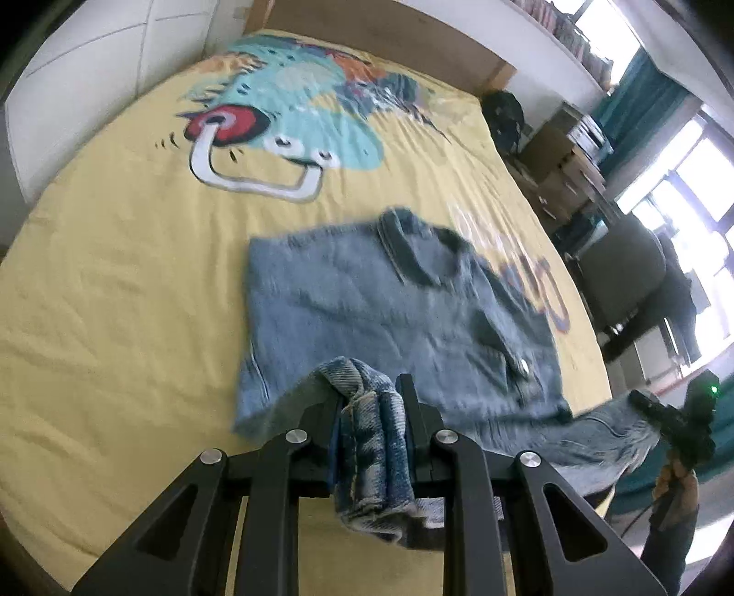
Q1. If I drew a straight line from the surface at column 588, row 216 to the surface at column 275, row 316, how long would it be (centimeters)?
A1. Approx. 216.9 cm.

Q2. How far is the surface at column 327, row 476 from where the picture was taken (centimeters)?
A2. Approx. 6.3 cm.

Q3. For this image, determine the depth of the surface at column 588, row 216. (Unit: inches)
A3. Approx. 58.7 in.

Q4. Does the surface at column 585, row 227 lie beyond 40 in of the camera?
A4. Yep.

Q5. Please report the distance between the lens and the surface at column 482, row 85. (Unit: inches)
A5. Approx. 47.4 in.

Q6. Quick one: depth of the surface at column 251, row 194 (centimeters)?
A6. Approx. 37.3 cm.

